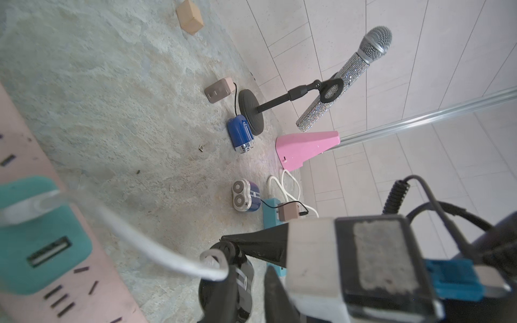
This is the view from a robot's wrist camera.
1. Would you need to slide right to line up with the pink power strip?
no
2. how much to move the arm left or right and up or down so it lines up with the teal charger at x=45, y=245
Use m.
0.09 meters to the left / 0.03 meters up
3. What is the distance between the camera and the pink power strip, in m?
approximately 0.13 meters
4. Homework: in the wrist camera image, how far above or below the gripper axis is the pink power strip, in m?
0.04 meters down
